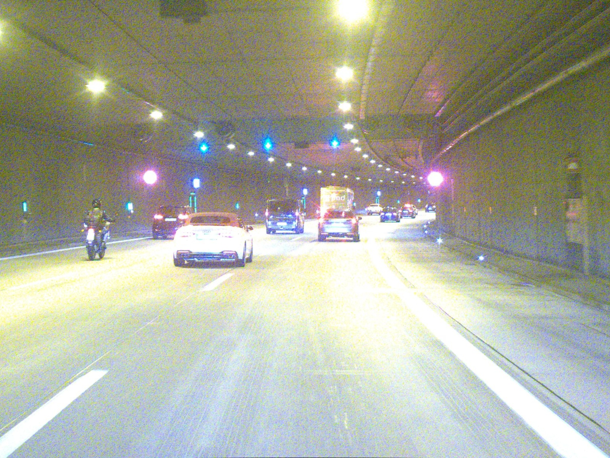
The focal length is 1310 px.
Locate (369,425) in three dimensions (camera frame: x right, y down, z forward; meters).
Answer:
(0.46, 1.39, 9.28)

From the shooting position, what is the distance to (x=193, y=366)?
12679 millimetres

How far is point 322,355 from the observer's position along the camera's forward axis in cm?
1356

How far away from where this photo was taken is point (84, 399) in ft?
33.9

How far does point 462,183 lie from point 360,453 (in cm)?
5262

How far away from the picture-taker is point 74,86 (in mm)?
36881

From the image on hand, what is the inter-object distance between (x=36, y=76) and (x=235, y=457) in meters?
26.9

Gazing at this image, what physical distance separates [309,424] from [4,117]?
116ft

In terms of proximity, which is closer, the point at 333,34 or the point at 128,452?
the point at 128,452

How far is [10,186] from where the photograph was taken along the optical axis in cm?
4317

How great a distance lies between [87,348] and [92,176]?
42972 mm

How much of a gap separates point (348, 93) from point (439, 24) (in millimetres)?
15959

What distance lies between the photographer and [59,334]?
1538cm

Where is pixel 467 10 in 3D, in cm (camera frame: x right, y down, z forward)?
(305, -406, 2441)

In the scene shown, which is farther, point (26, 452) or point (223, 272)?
point (223, 272)

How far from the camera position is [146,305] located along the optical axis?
19939 millimetres

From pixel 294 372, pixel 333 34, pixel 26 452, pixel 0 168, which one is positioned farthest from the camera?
pixel 0 168

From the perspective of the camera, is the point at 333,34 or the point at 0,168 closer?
the point at 333,34

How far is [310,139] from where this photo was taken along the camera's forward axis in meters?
70.8

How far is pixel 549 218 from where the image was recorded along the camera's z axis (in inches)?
1246

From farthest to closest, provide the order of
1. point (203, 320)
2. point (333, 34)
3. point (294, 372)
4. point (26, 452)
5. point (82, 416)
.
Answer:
point (333, 34) → point (203, 320) → point (294, 372) → point (82, 416) → point (26, 452)

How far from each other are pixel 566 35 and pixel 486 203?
74.0ft

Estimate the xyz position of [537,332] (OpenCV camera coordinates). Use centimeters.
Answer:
(291, 129, 1635)
